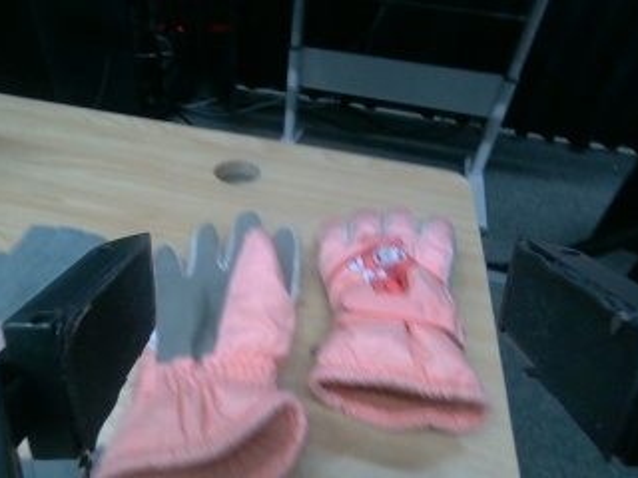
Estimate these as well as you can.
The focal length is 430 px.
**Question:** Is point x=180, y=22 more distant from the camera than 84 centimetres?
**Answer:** yes

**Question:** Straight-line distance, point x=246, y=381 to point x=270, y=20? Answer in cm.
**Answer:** 202.3 centimetres

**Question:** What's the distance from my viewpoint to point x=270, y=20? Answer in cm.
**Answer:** 193.5 centimetres

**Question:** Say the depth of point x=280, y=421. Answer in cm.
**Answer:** 20.9 centimetres

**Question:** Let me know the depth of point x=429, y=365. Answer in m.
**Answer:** 0.233 metres

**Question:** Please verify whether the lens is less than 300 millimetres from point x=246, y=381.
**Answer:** yes

